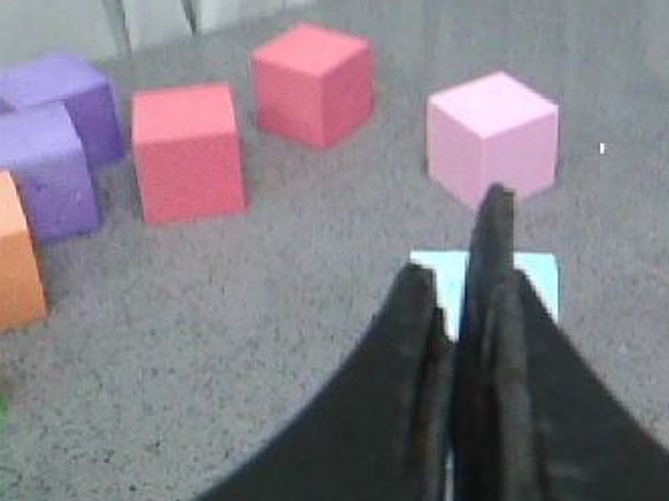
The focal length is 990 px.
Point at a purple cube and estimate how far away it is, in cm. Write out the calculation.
Location: (33, 142)
Endpoints: (17, 112), (49, 239)
Apparent size = √((49 − 17)² + (239 − 112)²) = 131 px
Real size ≈ 8.0 cm
Depth = focal length × real size / apparent size = 990 × 8.0 / 131 = 60.5 cm
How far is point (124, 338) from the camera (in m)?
0.53
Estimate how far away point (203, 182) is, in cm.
61.1
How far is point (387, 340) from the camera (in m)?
0.10
